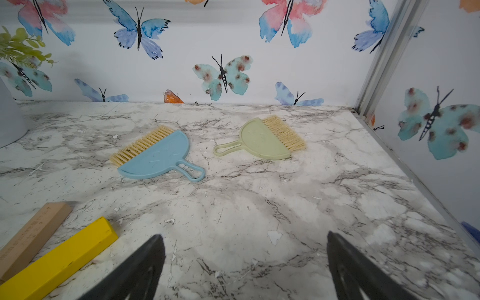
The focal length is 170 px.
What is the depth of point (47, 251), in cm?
18.4
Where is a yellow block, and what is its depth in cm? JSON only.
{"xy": [59, 259], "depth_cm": 16.5}
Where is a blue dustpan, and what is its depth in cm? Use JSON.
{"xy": [158, 156], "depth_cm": 28.5}
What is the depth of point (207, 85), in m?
0.450
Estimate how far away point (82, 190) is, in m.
0.239
